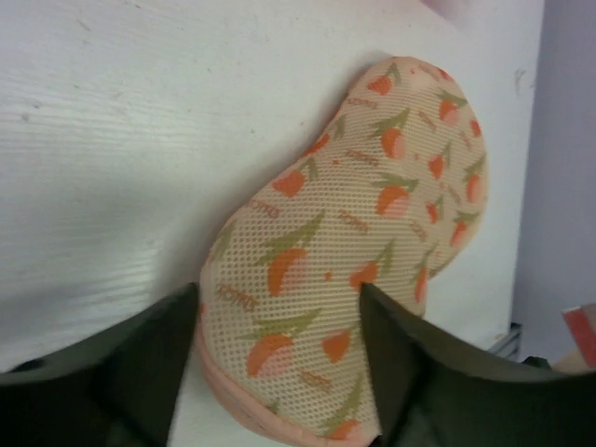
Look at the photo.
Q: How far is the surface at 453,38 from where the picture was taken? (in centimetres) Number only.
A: 39.0
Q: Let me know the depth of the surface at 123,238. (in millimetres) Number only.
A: 186
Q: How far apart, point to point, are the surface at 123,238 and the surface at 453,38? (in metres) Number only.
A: 0.392
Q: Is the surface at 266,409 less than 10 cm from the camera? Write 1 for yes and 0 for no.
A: 0
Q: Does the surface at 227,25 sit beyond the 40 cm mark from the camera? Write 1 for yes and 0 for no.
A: 0
